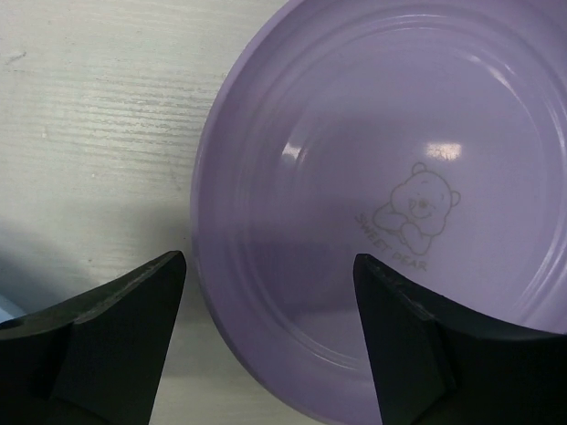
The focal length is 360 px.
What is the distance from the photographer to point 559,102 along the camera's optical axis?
164 mm

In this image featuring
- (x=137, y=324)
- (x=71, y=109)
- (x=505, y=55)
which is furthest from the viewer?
(x=505, y=55)

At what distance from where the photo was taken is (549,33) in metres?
0.151

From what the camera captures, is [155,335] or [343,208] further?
[343,208]

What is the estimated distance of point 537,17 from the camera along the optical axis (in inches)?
5.91

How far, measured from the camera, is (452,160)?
16.3 centimetres

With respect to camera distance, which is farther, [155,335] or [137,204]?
[137,204]

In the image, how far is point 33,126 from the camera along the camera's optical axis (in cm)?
13.4

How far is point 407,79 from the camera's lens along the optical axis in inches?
6.03

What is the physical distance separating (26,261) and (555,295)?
0.245m

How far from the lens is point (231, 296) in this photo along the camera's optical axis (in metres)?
0.144

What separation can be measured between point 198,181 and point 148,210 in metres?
0.025

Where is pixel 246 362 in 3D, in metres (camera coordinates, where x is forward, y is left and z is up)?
(0.139, 0.015, -0.059)

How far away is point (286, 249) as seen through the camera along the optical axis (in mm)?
157

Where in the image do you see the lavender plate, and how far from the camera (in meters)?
(385, 176), 0.159 meters

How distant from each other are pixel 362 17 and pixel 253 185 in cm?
8.2

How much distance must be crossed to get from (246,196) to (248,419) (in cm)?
10.9

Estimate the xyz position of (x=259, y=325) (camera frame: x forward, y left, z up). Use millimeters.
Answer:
(153, 10, -49)
